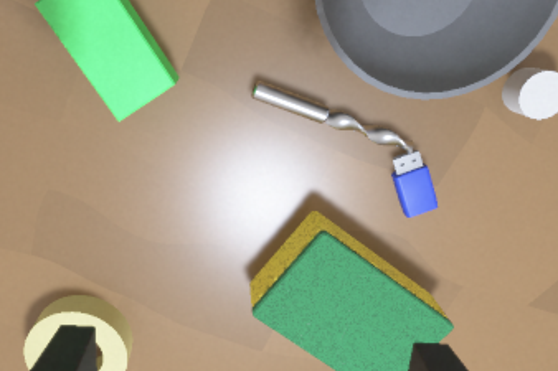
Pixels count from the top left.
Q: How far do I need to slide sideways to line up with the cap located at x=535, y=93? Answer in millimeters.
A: right: 142 mm
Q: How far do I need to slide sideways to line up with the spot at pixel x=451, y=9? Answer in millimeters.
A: right: 101 mm
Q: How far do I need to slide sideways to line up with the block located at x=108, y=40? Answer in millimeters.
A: left: 61 mm
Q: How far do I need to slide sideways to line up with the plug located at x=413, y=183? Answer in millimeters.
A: right: 91 mm
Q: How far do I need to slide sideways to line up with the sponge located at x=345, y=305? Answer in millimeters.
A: right: 55 mm
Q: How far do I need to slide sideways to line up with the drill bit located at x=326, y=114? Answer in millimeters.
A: right: 43 mm
